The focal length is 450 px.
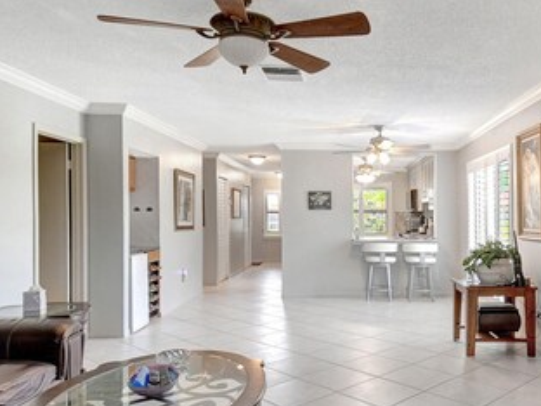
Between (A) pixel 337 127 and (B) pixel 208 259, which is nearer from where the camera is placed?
(A) pixel 337 127

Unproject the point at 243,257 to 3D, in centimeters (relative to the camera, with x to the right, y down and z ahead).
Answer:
(-52, 135, 1126)

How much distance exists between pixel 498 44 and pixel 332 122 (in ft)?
9.13

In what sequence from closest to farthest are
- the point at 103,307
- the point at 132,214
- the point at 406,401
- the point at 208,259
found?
the point at 406,401, the point at 103,307, the point at 132,214, the point at 208,259

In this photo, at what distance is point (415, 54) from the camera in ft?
10.3

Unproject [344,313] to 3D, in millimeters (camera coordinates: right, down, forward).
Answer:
(1042, 1512, 5999)

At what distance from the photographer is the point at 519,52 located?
116 inches

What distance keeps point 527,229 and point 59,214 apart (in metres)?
4.80

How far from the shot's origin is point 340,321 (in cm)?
550

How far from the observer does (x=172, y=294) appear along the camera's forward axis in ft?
22.0

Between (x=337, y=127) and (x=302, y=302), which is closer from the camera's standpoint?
(x=337, y=127)

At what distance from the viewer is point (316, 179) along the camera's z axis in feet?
24.3

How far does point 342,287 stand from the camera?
23.8 feet

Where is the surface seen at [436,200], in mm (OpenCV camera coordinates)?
(2726, -44, 6943)

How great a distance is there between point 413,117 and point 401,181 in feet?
17.9

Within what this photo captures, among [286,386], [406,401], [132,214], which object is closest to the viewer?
[406,401]

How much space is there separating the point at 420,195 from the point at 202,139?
407 cm

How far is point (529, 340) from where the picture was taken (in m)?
3.61

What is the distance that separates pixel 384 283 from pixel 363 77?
442cm

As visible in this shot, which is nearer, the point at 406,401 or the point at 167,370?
the point at 167,370

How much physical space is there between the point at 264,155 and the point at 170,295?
3.12 m

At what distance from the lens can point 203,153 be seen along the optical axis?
867 cm

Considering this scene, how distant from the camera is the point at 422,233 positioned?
7.72 meters
